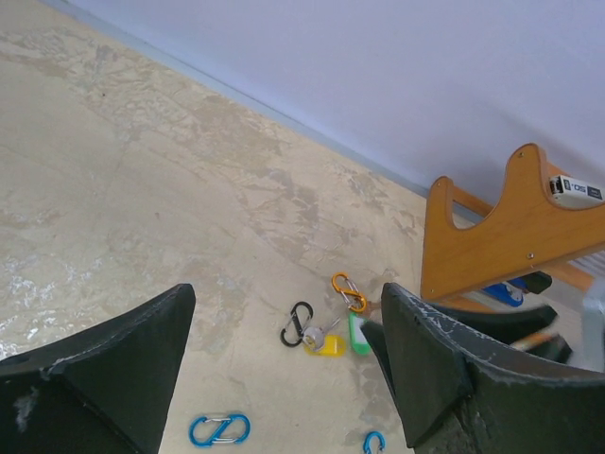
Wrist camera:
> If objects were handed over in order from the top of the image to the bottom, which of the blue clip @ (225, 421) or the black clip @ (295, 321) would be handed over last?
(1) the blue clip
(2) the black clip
(1) the blue clip
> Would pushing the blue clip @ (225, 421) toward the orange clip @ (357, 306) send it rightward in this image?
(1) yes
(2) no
(1) yes
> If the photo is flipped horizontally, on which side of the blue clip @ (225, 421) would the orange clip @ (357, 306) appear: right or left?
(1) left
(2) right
(1) left
